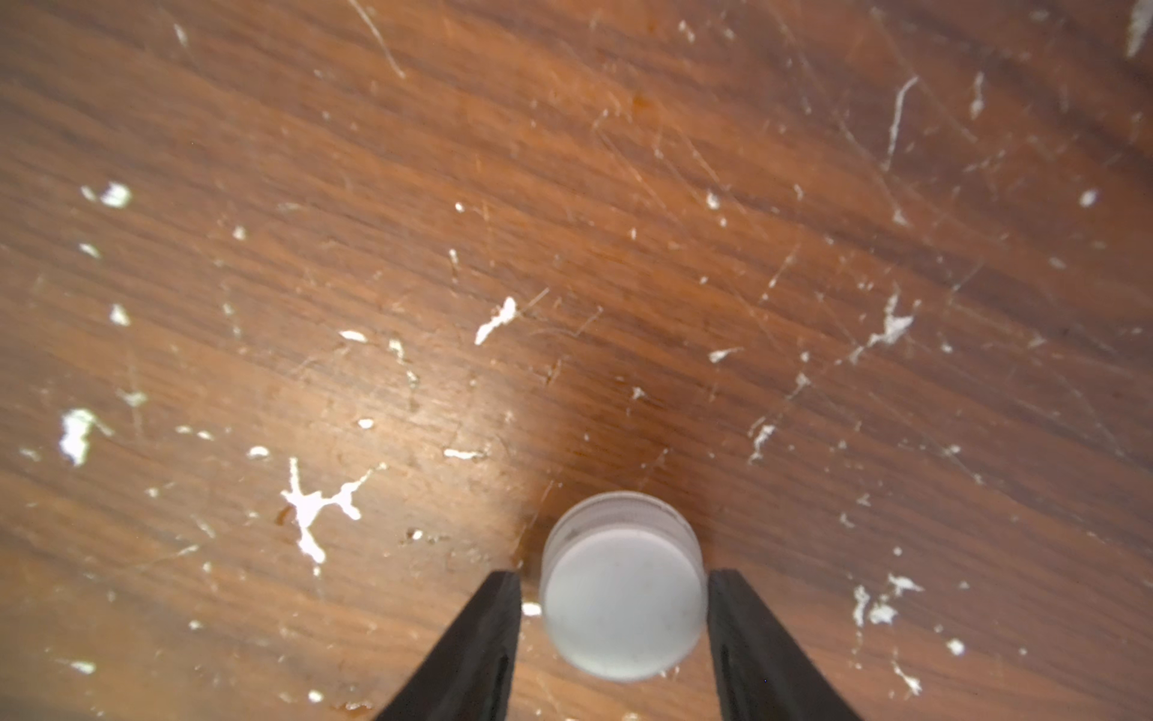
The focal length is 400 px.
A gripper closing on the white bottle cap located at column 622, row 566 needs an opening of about 0.036 m.
